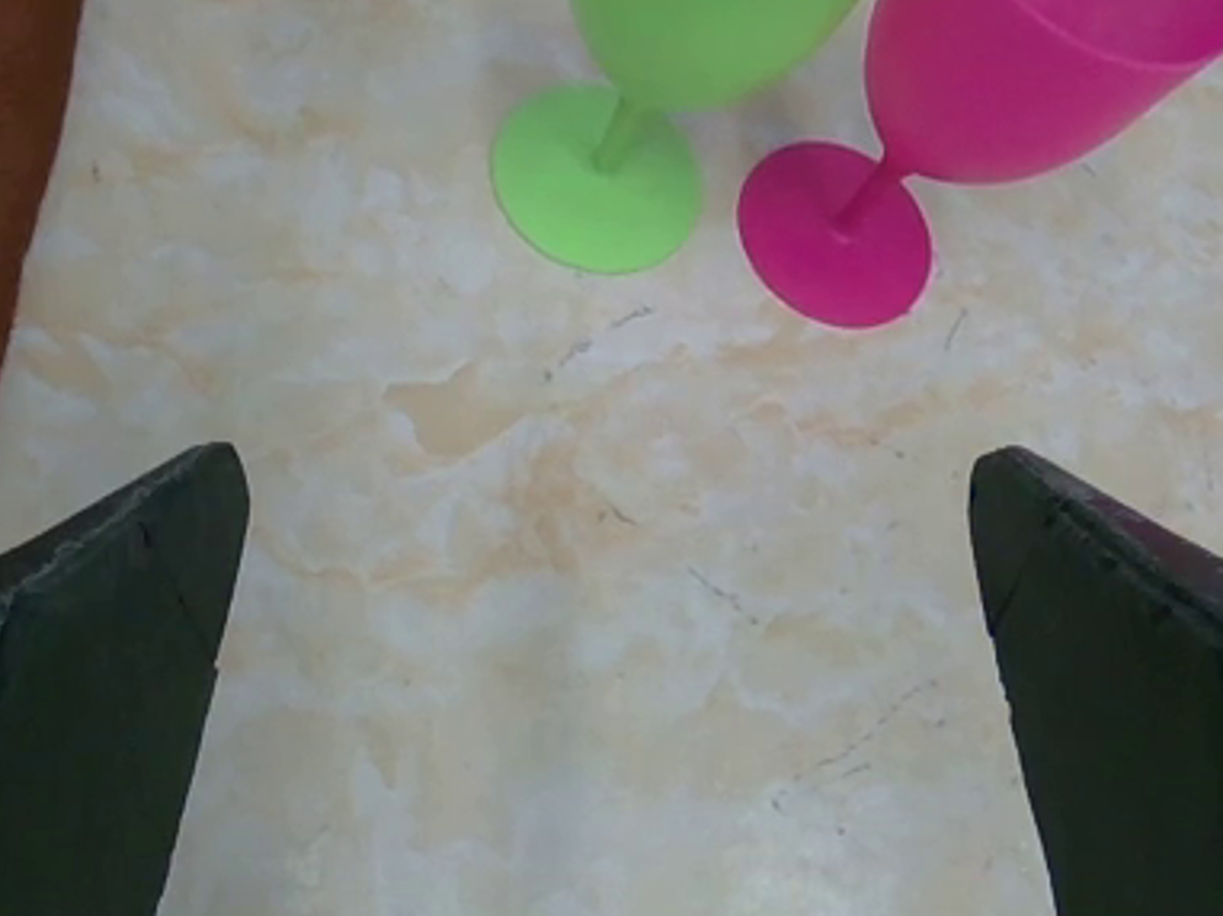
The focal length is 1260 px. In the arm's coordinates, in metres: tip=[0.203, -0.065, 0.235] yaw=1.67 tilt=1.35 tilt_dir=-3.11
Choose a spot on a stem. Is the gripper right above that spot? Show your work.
Stem: at (853, 212)
Spot straight below the gripper: (410, 748)
Gap right in the image ≈ 0.140 m
Gap up in the image ≈ 0.182 m
Image right, in the arm's axes = (cos(yaw), sin(yaw)) = (cos(1.67), sin(1.67)) = (-0.099, 0.995)
Image up, in the arm's axes = (-sin(yaw), cos(yaw)) = (-0.995, -0.099)
Move = gap right × image right + gap up × image up = 0.140 × (-0.099, 0.995) + 0.182 × (-0.995, -0.099) = (-0.195, 0.121) m
Goal = tip + move = (0.203, -0.065) + (-0.195, 0.121) = (0.008, 0.056) m
Length of the move = √((-0.195)² + 0.121²) = 0.229 m
Lined up (within 0.02 m)? 0.229 ≥ 0.02, so no
